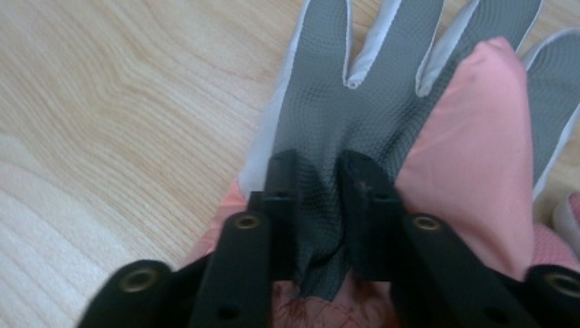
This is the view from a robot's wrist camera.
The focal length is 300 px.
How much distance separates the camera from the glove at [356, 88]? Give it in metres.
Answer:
About 0.098m.
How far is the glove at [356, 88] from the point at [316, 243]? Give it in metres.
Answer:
About 0.052m.
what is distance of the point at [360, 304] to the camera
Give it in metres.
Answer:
About 0.089m.
